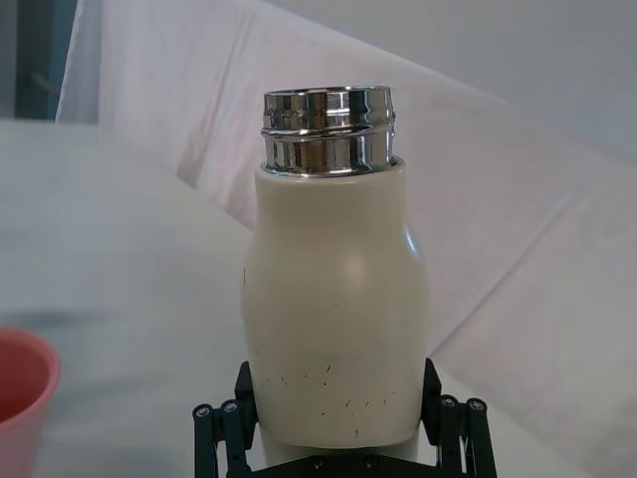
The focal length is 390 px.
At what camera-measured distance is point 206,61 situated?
0.68m

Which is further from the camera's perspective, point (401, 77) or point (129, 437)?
point (401, 77)

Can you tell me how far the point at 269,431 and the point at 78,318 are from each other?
0.936 feet

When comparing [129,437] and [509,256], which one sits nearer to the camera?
[129,437]

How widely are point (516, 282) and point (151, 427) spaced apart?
42.1 cm

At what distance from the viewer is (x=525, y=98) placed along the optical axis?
481mm

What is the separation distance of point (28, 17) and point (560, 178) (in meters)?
1.21

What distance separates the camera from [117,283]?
16.00 inches

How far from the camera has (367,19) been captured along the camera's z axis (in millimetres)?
571

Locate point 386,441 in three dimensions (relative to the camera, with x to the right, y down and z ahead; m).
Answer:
(0.023, 0.069, 0.137)

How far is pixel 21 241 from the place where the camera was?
405 millimetres

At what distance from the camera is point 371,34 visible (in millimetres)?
570

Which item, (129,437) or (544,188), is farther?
(544,188)

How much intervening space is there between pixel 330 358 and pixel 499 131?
1.431 ft

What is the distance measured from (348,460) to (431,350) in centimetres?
45.5

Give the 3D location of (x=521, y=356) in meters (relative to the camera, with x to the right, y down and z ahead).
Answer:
(0.252, 0.140, 0.493)

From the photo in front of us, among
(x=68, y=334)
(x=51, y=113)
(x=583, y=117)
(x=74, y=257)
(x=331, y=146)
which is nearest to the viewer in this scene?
(x=331, y=146)

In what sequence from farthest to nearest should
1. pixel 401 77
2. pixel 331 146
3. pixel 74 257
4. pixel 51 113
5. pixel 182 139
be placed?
pixel 51 113
pixel 182 139
pixel 401 77
pixel 74 257
pixel 331 146

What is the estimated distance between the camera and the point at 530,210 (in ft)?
1.50

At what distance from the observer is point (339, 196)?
0.351 feet

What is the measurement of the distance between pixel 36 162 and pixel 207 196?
0.885 ft

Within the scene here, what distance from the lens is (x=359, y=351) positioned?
11.9 cm

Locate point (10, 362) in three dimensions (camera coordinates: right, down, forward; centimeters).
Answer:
(-17.5, 6.6, 21.9)
